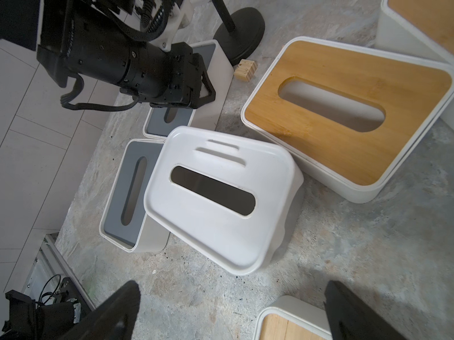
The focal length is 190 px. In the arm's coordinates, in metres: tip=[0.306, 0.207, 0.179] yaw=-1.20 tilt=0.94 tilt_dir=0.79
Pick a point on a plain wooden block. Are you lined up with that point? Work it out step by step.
Plain wooden block: pixel (245, 70)
Going straight down, the gripper lands at: (300, 271)
Error right in the picture ≈ -0.054 m
Error up in the picture ≈ 0.306 m
Picture right, in the arm's axes = (cos(yaw), sin(yaw)) = (cos(-1.20), sin(-1.20)) = (0.362, -0.932)
Picture up, in the arm's axes = (-sin(yaw), cos(yaw)) = (0.932, 0.362)
Move = error right · picture right + error up · picture up = -0.054 · (0.362, -0.932) + 0.306 · (0.932, 0.362) = (0.266, 0.161) m
Target = tip + move = (0.306, 0.207) + (0.266, 0.161) = (0.572, 0.368) m
Length of the move = √(0.266² + 0.161²) = 0.311 m
Lined up (within 0.02 m)? 0.311 ≥ 0.02, so no
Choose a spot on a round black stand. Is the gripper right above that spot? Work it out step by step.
Round black stand: pixel (239, 32)
Going straight down, the gripper lands at: (300, 271)
Error right in the picture ≈ -0.062 m
Error up in the picture ≈ 0.398 m
Picture right, in the arm's axes = (cos(yaw), sin(yaw)) = (cos(-1.20), sin(-1.20)) = (0.362, -0.932)
Picture up, in the arm's axes = (-sin(yaw), cos(yaw)) = (0.932, 0.362)
Move = error right · picture right + error up · picture up = -0.062 · (0.362, -0.932) + 0.398 · (0.932, 0.362) = (0.348, 0.202) m
Target = tip + move = (0.306, 0.207) + (0.348, 0.202) = (0.654, 0.409) m
Length of the move = √(0.348² + 0.202²) = 0.402 m
Lined up (within 0.02 m)? 0.402 ≥ 0.02, so no
